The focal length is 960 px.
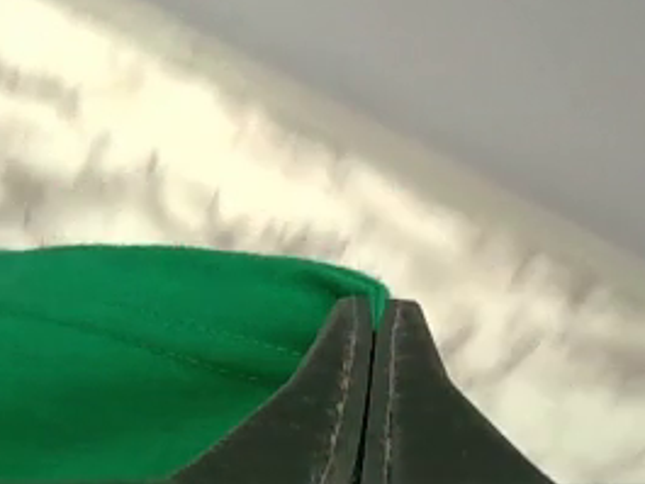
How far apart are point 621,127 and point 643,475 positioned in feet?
0.769

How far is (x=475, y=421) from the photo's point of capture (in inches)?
3.77

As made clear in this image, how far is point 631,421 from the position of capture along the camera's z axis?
640 mm

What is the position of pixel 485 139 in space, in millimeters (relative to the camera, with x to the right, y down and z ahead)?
(122, -76, 701)

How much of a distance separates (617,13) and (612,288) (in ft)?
0.714

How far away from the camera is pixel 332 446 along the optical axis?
0.300 ft

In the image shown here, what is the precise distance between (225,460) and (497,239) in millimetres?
632

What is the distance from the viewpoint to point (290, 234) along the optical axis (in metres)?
0.665

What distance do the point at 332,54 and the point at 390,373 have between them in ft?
2.008

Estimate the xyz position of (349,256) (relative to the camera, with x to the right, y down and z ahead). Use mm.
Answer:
(20, 10, 666)

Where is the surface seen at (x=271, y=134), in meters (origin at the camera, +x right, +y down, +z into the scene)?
(-0.036, -0.079, 0.710)

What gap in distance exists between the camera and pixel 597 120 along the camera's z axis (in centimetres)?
64.5

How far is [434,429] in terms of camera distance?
94 millimetres

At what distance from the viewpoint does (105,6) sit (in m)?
0.745

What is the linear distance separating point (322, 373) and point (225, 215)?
553 mm

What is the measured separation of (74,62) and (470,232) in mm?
314

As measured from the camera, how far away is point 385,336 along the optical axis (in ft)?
0.420

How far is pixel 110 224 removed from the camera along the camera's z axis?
0.639m
